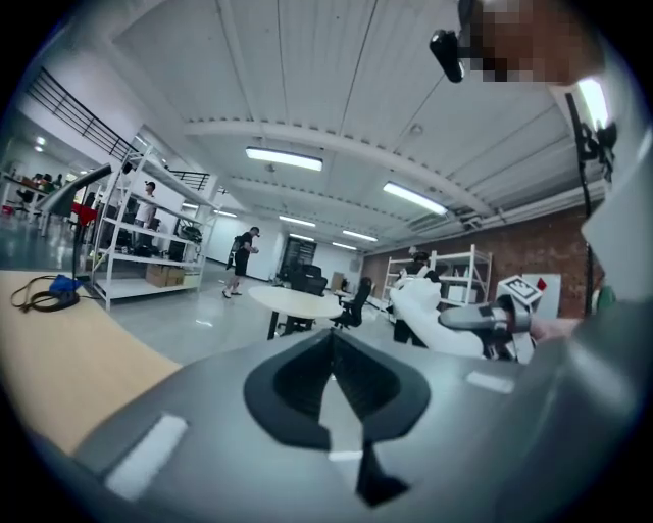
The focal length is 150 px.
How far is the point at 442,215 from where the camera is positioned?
240.9 centimetres

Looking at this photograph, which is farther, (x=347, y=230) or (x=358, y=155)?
(x=347, y=230)

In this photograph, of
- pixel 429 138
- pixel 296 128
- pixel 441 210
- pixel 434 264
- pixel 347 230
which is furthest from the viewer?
pixel 347 230

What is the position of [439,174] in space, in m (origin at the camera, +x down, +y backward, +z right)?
(-1.229, -1.834, 1.641)

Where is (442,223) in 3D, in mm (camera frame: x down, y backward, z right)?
(-689, -2695, 2322)

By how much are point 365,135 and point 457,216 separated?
239.3cm

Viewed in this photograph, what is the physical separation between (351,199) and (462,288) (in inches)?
110.43

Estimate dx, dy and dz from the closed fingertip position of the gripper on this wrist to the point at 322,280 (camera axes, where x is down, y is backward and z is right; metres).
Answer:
(0.250, -1.859, -0.080)

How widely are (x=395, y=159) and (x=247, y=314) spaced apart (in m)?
3.293

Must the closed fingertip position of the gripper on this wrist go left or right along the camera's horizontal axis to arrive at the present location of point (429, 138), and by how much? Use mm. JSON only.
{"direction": "right", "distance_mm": 1164}

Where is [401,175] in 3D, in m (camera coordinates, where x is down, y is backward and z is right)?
(-1.303, -2.155, 1.162)

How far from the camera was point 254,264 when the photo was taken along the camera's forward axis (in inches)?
191.94

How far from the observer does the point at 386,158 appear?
1.735 metres

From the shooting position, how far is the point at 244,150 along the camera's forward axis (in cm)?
220.4

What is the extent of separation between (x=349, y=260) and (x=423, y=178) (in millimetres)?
3978

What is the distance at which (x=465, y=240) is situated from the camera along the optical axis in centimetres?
263.7

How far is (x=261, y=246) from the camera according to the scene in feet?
16.139

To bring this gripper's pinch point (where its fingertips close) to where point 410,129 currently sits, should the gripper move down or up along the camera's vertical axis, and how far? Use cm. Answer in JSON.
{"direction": "up", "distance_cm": 148.6}

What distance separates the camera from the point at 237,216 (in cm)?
485.4

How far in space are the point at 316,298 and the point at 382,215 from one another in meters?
2.839

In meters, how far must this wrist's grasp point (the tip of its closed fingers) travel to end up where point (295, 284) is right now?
1.924

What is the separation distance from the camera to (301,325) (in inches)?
80.36

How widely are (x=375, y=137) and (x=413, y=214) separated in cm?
225.9

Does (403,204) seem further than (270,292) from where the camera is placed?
Yes

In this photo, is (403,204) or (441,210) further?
(403,204)

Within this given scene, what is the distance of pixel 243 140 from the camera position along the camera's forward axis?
1950 millimetres

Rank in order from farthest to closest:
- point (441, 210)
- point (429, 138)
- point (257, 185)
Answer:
1. point (257, 185)
2. point (441, 210)
3. point (429, 138)
